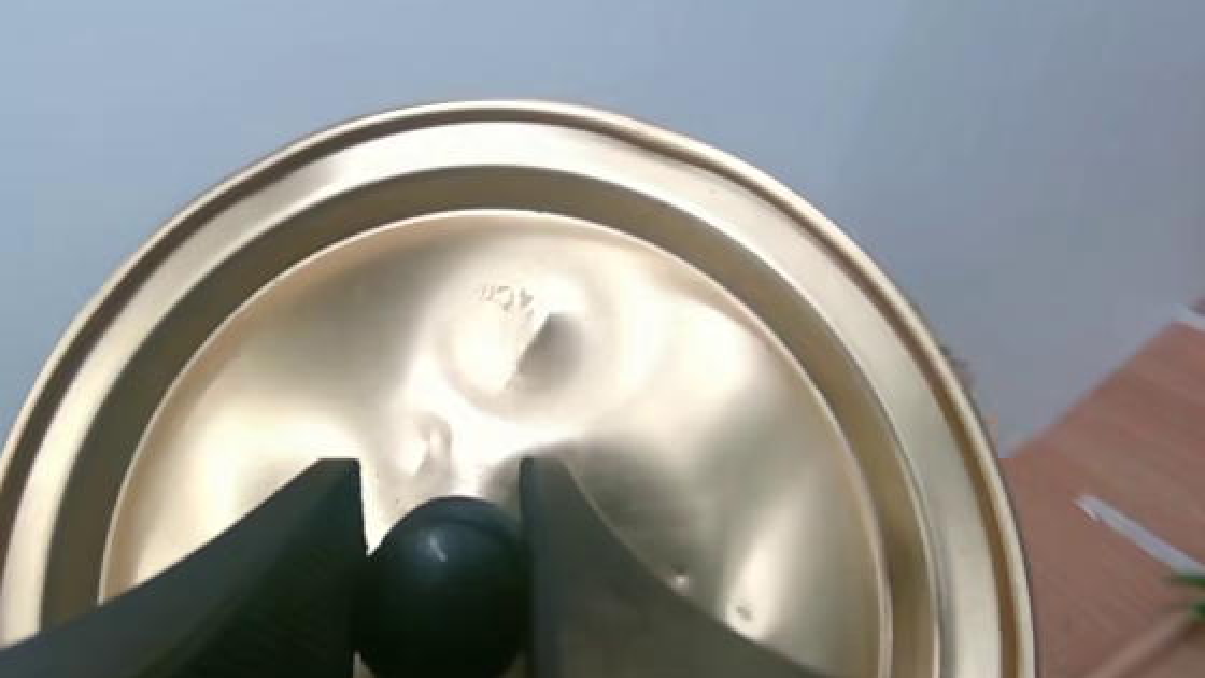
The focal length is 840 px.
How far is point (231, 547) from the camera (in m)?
0.094
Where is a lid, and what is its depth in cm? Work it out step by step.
Pixel: (452, 291)
Opposite edges: (58, 351), (1001, 489)
Apparent size = sqrt((1001 - 58)^2 + (489 - 351)^2) = 953 px
Actual size ≈ 15.3 cm
Depth = focal length * actual size / apparent size = 840 * 15.3 / 953 = 13.5 cm
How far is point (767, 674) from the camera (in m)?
0.063
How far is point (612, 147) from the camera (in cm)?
14.3
